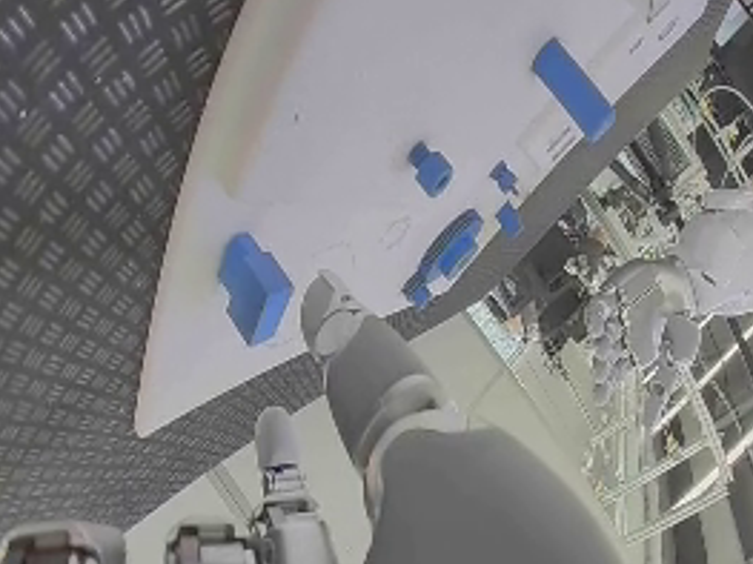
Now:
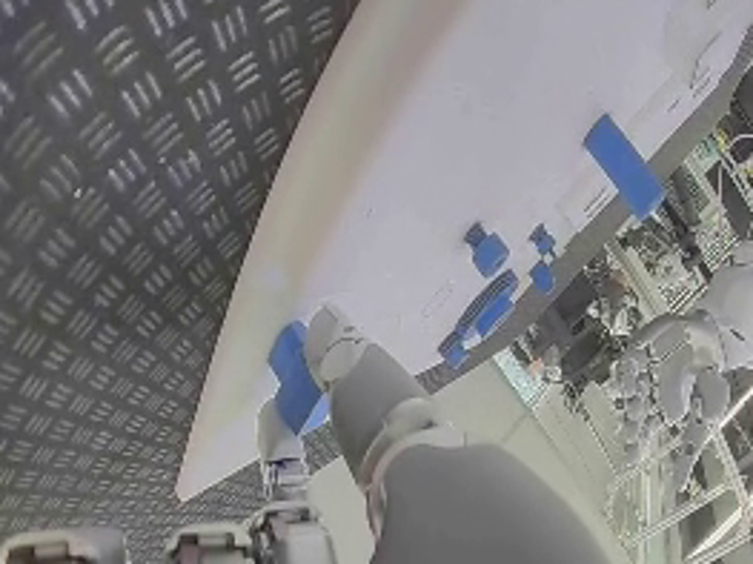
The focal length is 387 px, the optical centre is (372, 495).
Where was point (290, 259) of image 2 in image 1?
[224, 169]
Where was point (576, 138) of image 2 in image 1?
[524, 62]
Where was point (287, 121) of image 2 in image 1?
[217, 41]
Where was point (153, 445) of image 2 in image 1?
[106, 373]
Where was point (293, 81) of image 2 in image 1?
[220, 3]
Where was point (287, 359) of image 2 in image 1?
[235, 270]
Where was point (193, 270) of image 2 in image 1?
[133, 187]
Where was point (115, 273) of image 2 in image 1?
[59, 190]
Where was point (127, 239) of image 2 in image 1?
[68, 156]
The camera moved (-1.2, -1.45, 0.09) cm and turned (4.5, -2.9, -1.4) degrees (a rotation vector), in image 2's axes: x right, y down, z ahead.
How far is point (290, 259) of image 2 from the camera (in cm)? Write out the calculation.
In image 1: (224, 169)
Lens distortion: too large to triangulate
Depth by eye ≈ 8.8 cm
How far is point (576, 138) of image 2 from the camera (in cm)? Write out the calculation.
In image 1: (524, 62)
Lens distortion: too large to triangulate
Depth by eye ≈ 11.7 cm
